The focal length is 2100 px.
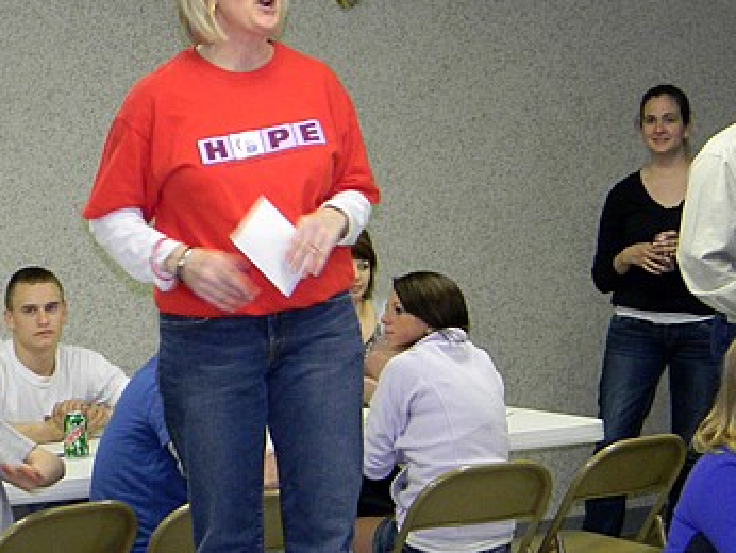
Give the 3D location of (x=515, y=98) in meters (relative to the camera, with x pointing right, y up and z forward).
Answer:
(0.56, 0.68, 8.02)

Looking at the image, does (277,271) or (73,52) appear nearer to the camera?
(277,271)

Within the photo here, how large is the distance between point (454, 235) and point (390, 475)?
99.0 inches

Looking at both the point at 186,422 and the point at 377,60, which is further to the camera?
the point at 377,60

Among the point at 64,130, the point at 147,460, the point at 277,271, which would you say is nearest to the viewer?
the point at 277,271

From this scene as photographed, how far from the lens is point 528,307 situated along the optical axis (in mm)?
8090

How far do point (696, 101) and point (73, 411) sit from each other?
3.58m

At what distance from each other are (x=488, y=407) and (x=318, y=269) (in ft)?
6.81

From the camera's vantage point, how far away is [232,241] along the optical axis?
330cm

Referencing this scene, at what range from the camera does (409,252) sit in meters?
7.76

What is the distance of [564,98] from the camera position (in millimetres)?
8153

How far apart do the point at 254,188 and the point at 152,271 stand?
21 centimetres

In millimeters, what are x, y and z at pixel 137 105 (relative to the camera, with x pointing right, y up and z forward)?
(-373, 277, 3390)

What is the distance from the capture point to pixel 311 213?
11.0ft

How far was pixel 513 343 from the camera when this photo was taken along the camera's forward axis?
805 centimetres

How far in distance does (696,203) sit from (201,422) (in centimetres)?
334

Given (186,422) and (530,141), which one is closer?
(186,422)

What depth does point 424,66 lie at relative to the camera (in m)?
7.76

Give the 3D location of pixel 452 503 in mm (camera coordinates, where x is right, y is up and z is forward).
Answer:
(200, -539, 5002)

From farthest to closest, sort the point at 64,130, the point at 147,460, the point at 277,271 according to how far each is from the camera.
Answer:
1. the point at 64,130
2. the point at 147,460
3. the point at 277,271

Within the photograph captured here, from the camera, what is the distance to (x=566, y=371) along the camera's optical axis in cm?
822

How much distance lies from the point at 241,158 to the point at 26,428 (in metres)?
2.68

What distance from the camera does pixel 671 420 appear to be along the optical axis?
8477 mm
